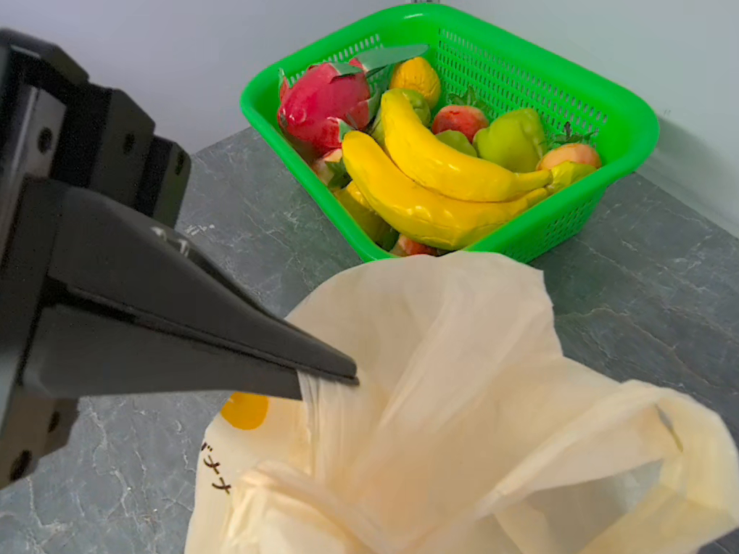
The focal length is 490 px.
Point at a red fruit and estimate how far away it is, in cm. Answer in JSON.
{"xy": [464, 119], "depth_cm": 50.8}
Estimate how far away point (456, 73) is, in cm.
56.3
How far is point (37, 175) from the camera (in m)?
0.117
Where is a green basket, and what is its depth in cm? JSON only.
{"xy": [483, 59], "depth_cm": 52.0}
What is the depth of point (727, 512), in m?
0.145
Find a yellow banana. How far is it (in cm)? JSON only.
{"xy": [464, 177], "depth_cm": 37.7}
